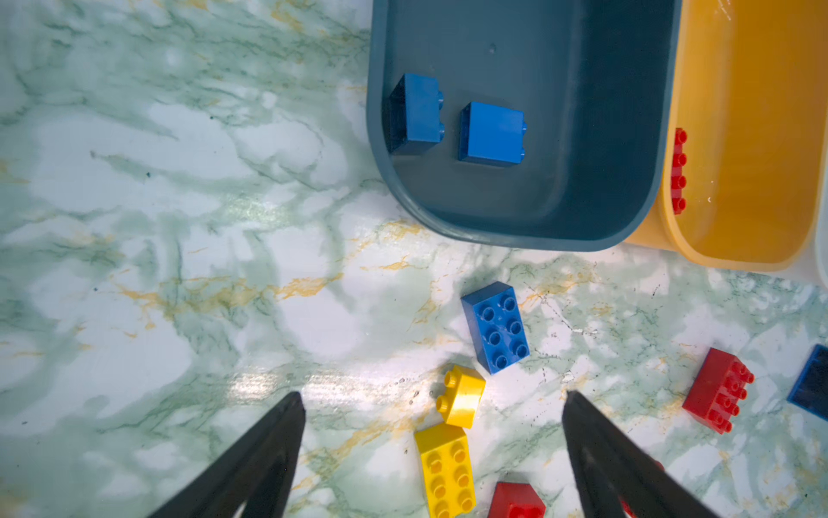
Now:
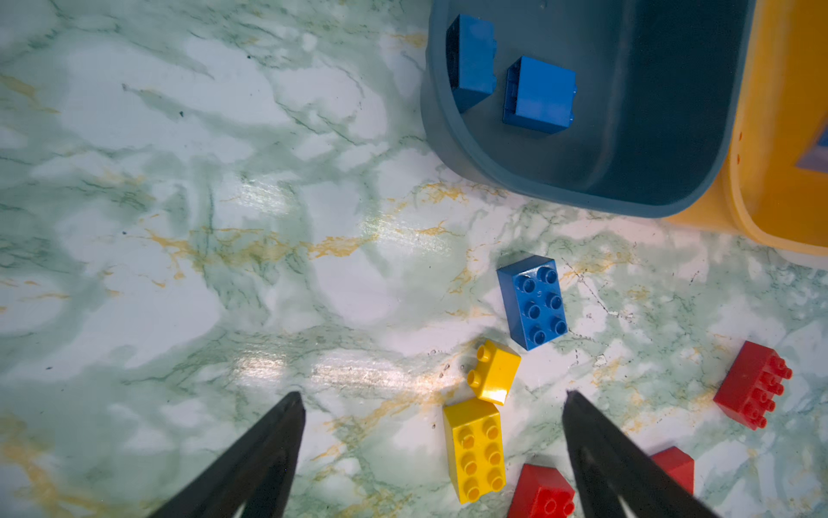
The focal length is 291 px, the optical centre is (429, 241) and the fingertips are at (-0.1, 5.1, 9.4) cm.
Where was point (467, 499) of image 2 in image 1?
out of view
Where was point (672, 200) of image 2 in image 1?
[610, 233]
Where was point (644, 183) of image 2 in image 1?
[591, 213]
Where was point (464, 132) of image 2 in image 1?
[401, 189]
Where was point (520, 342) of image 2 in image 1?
[485, 366]
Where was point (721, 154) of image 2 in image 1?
[653, 190]
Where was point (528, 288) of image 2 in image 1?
[487, 316]
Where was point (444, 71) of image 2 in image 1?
[380, 133]
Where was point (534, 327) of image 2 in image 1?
[496, 352]
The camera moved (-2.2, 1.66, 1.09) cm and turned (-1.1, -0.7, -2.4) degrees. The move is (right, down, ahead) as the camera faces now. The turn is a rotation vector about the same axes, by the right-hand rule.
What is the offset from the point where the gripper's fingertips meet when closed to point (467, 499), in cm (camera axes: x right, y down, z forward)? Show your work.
Same point in image 1: out of view, so can't triangulate
Estimated depth ~ 17.6 cm
Right of the camera ~ 2.3 cm
Down from the camera ~ 14.6 cm
Offset = (right, down, depth) - fingertips = (2.3, 14.6, 17.6) - (-0.1, 5.1, 9.4) = (2.4, 9.5, 8.2) cm
Between the fingers? no
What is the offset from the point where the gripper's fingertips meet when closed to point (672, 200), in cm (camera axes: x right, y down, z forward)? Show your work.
Same point in image 1: (610, 233)
Lens distortion: small
Corrected for the turn = (610, 233) rotated by (1.1, 0.7, 2.4) degrees = (615, 235)
Shift in x = 615 - 672 = -57 px
Pixels from centre = 615 - 429 = 186 px
Depth = (focal length * move right - pixels from centre * move ahead) / shift = (291 * (-2.2) - 186 * 1.09) / (-57) = (-640.2 - 202.74) / (-57) = -842.94 / (-57) = 14.8 cm
Right of the camera ~ 12.3 cm
Down from the camera ~ -1.9 cm
Offset = (right, down, depth) - fingertips = (12.3, -1.9, 14.8) - (-0.1, 5.1, 9.4) = (12.4, -7.0, 5.4) cm
Between the fingers? no
